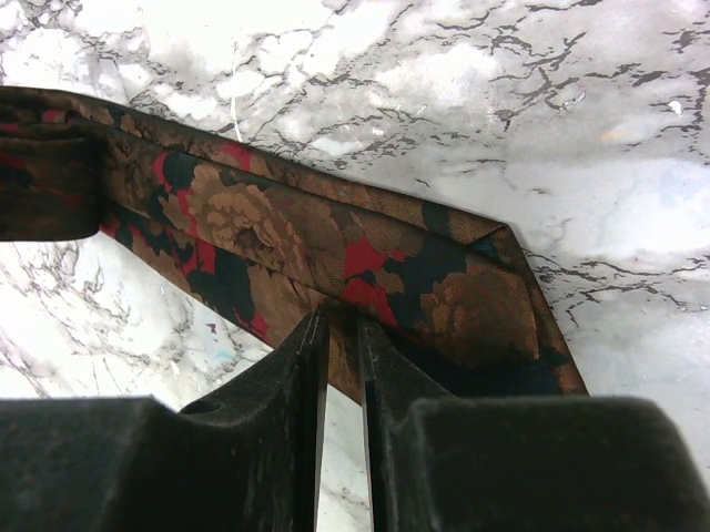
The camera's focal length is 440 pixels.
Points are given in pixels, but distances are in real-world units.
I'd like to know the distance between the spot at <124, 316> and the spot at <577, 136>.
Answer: 24.1 centimetres
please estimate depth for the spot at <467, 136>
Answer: 12.0 centimetres
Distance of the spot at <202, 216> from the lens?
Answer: 17.2 centimetres
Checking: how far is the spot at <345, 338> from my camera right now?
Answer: 15.0 centimetres
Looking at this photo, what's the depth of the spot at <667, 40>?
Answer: 9.3 centimetres
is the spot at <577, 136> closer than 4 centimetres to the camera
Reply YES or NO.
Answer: NO
